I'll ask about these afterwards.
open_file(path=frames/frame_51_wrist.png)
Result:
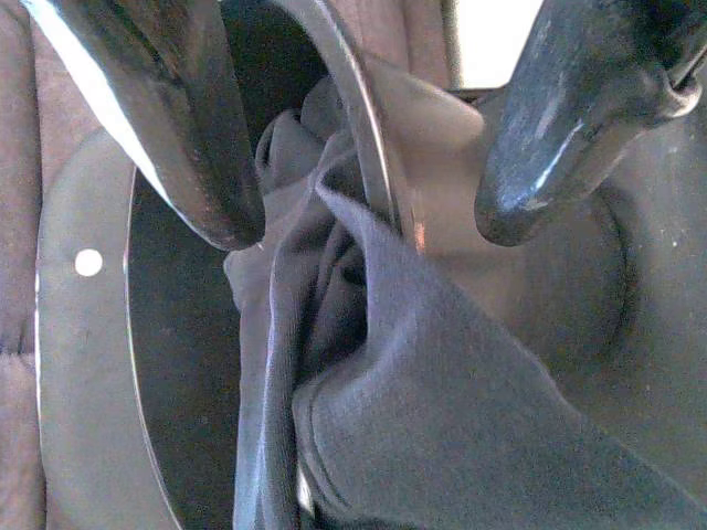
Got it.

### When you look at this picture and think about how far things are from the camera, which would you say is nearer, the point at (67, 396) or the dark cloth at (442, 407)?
the dark cloth at (442, 407)

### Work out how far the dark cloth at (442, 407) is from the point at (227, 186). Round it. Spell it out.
five centimetres

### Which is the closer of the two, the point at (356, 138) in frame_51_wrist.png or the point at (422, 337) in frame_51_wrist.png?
the point at (422, 337) in frame_51_wrist.png

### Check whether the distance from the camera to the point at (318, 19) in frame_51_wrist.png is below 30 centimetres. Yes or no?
yes

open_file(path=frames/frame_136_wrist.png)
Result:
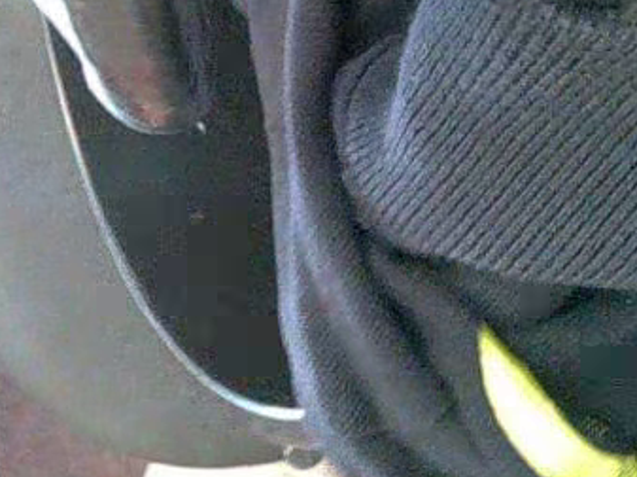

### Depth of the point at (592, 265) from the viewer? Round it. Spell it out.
seven centimetres

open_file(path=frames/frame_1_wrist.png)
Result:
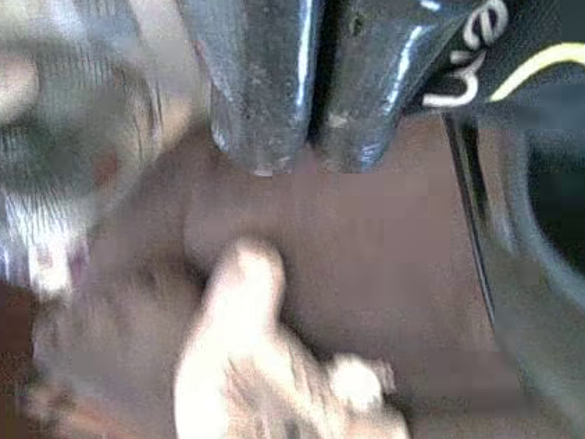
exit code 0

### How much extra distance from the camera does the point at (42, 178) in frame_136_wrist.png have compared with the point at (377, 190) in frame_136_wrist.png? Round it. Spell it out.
twenty-eight centimetres

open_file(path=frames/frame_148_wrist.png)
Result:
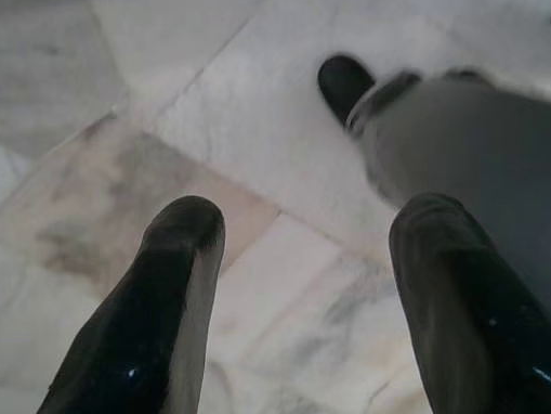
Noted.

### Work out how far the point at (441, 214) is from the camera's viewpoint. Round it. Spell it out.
nine centimetres

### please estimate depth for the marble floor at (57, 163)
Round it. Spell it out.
sixty-two centimetres

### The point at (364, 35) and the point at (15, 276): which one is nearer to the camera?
the point at (364, 35)

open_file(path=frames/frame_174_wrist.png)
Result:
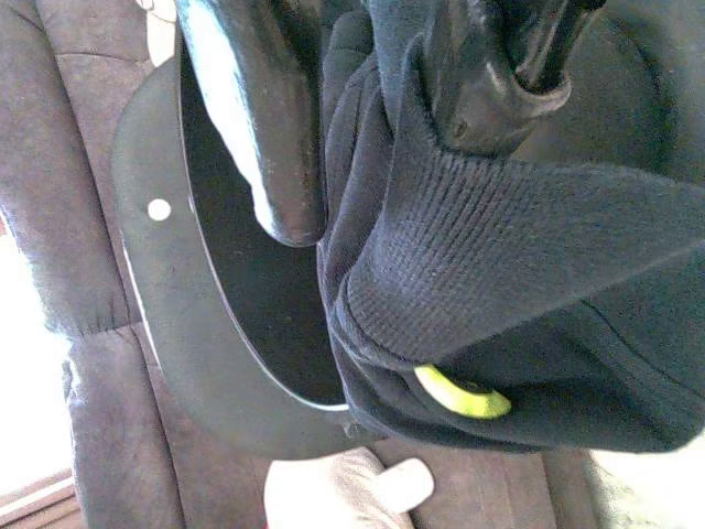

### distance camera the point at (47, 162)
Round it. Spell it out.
eighty-eight centimetres

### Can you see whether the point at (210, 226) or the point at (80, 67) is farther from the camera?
the point at (80, 67)

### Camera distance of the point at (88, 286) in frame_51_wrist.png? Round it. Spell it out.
thirty-six centimetres

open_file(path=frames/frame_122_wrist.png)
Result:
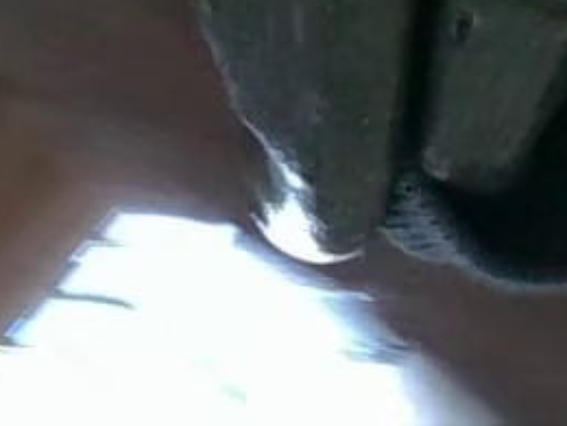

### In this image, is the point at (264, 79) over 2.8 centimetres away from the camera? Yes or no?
yes

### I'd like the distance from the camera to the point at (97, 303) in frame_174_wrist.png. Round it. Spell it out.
eighty-eight centimetres

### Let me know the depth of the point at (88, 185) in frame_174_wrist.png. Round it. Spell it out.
eighty-eight centimetres

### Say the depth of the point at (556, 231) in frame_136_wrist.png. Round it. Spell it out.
seven centimetres

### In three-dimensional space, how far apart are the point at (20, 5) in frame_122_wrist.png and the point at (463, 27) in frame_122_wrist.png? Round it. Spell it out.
ninety-four centimetres

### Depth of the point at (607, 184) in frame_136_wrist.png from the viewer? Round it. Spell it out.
seven centimetres

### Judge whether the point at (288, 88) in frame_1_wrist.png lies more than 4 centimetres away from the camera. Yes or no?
yes

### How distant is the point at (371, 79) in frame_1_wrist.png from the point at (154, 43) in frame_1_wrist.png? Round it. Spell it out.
eighty-four centimetres

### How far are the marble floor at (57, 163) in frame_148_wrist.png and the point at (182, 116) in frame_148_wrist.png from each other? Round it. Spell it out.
twenty centimetres

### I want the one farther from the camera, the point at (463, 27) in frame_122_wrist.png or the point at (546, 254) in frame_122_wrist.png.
the point at (546, 254) in frame_122_wrist.png

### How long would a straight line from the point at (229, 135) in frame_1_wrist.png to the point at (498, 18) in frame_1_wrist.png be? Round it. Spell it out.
four centimetres

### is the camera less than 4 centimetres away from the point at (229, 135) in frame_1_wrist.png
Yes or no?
no

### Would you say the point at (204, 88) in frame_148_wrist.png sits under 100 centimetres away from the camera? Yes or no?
yes

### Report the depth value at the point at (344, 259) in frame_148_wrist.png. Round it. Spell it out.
sixty-four centimetres

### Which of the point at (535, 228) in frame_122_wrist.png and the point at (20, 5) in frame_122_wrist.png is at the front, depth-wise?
the point at (535, 228) in frame_122_wrist.png

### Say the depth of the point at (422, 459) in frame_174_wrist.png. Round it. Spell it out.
fifty-nine centimetres

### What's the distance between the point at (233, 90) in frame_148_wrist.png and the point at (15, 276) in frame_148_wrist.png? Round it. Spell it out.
forty-six centimetres

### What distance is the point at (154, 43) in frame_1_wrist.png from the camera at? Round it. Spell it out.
eighty-four centimetres

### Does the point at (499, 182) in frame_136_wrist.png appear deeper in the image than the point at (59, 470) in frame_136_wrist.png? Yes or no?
no

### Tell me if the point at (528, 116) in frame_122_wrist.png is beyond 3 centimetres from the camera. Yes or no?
yes

